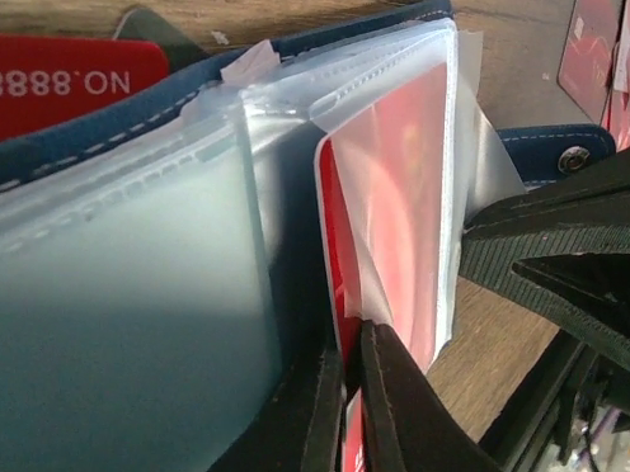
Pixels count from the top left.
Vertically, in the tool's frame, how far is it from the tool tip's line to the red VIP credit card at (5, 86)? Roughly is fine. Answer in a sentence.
The TCP, moving up or down in the tool frame to center on the red VIP credit card at (5, 86), needs to go 6 cm up.

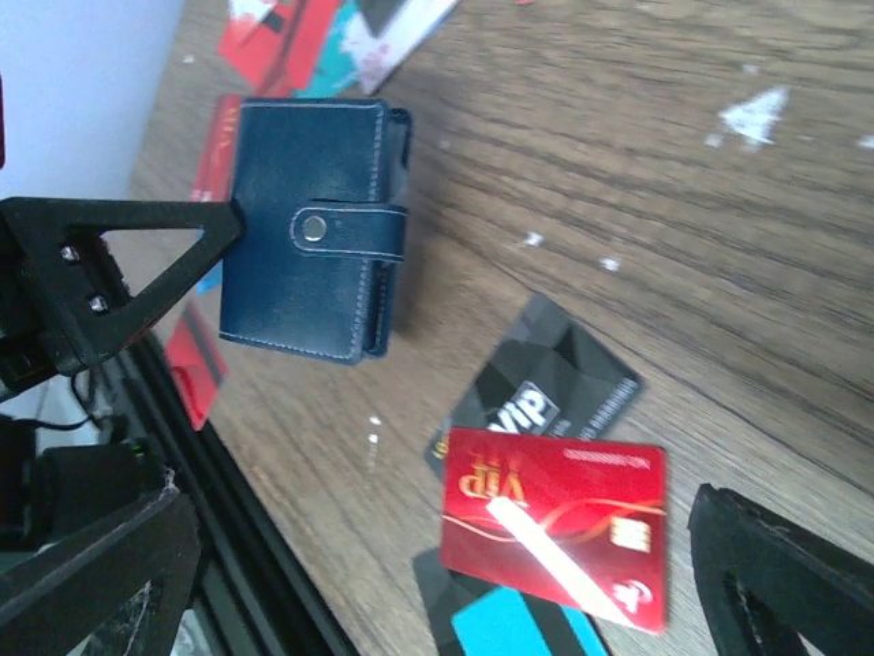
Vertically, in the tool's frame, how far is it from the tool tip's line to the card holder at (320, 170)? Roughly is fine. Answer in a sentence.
The TCP, moving up or down in the tool frame to center on the card holder, needs to go 4 cm up.

